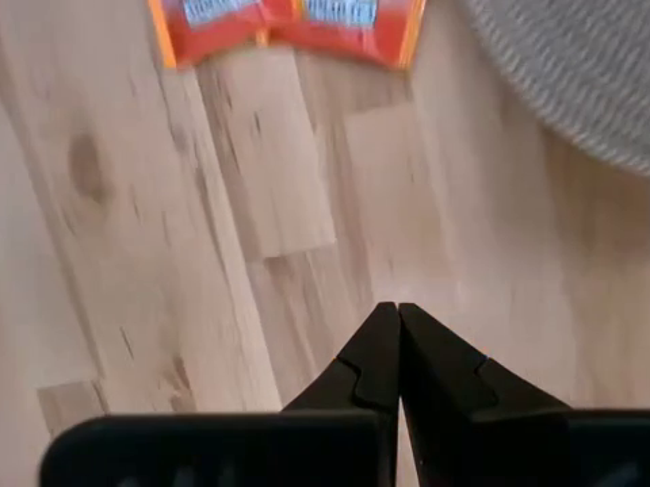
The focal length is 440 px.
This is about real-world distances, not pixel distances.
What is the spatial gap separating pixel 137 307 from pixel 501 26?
19.9 cm

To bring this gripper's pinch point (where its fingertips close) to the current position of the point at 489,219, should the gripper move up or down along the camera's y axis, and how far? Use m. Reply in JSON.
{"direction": "up", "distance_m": 0.028}

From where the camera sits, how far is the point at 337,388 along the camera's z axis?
0.208 ft

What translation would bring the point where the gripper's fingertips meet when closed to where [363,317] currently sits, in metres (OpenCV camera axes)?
(-0.003, 0.014, 0.082)

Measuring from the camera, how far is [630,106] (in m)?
0.147

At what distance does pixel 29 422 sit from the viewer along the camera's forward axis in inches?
9.58

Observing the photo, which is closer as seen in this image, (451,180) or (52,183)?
(451,180)

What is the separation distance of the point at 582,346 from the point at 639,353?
2.2 cm

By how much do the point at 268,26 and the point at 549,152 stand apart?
121 millimetres

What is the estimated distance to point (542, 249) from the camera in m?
0.168

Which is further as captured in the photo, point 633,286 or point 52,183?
point 52,183

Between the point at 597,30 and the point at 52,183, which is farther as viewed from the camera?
the point at 52,183

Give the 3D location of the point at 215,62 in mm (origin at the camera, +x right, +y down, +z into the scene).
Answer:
(-46, -77, 189)

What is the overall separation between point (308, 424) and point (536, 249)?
16.0cm

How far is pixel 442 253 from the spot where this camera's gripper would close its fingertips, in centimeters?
7.7

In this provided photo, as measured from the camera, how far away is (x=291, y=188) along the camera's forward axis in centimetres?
19.0

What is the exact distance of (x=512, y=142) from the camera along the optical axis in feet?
0.541

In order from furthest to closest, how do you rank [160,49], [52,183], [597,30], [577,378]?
[52,183], [160,49], [577,378], [597,30]

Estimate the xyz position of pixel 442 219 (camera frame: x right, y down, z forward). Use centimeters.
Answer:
(4.8, -1.0, 17.6)

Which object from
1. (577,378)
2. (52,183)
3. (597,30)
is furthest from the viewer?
(52,183)

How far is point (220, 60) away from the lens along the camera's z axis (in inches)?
7.43

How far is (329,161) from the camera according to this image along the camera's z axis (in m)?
0.184

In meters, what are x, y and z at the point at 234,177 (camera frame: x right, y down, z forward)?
(-0.039, -0.029, 0.195)

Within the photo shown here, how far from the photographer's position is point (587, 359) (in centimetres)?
17.0

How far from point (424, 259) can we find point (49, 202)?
0.179 metres

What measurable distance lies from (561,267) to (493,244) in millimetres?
28

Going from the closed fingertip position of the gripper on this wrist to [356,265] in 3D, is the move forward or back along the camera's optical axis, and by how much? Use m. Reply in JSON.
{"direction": "forward", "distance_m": 0.080}
